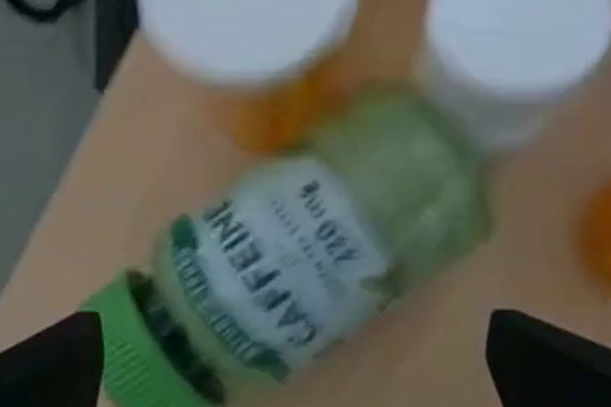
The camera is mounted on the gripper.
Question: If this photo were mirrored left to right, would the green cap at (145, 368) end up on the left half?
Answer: no

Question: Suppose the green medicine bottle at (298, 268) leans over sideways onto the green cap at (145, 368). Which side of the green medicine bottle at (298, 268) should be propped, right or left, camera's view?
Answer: left

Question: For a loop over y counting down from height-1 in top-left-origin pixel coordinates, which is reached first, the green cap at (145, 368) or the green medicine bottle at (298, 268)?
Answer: the green cap

